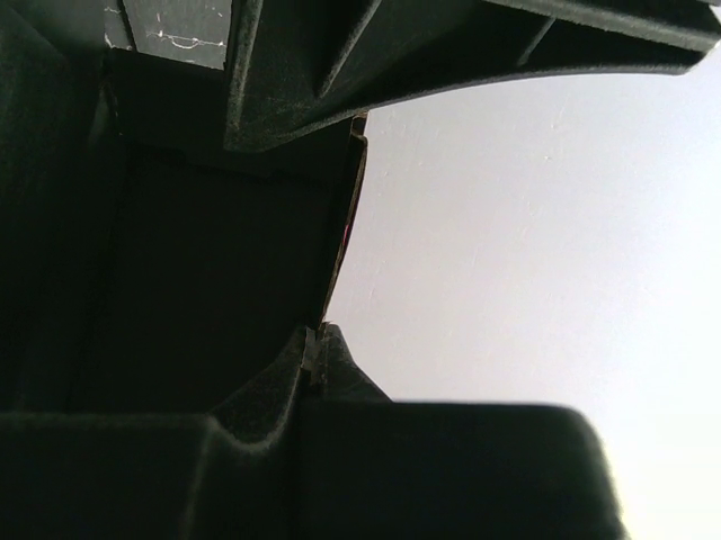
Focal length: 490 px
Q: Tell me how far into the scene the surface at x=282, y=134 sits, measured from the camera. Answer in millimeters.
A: The camera is 137 millimeters from the surface at x=282, y=134.
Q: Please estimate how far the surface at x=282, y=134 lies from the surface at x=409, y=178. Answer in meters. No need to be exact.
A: Best guess: 0.54 meters.
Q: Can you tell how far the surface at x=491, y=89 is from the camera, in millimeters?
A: Looks like 616 millimeters.
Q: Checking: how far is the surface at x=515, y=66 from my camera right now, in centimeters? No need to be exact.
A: Its depth is about 11 centimeters.
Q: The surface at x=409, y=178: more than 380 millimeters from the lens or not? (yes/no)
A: yes
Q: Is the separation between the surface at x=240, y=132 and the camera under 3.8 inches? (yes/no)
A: no
